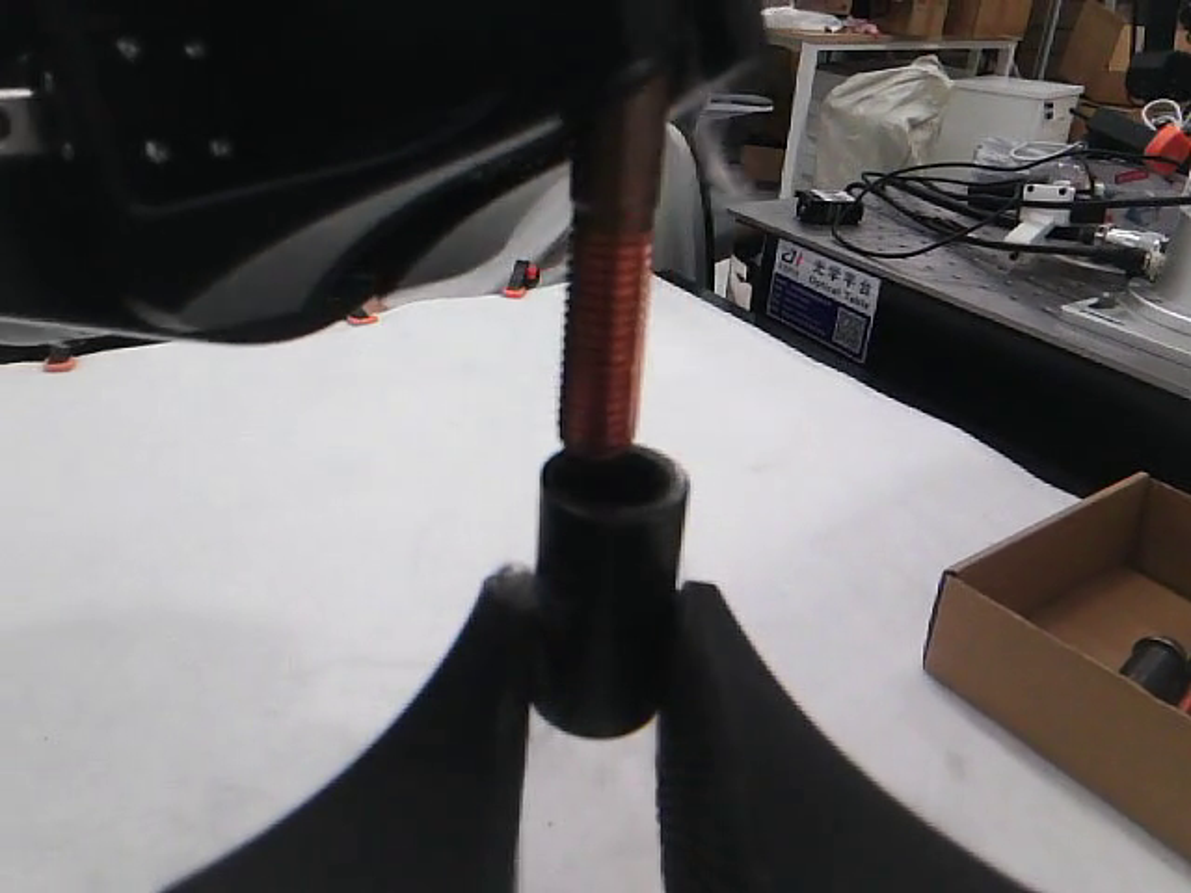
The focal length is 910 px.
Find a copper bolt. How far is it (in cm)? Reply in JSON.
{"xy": [618, 144], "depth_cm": 9.1}
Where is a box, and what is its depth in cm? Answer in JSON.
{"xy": [1102, 585], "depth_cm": 41.3}
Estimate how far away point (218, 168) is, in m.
0.105
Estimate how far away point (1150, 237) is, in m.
0.581
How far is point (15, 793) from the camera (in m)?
0.301
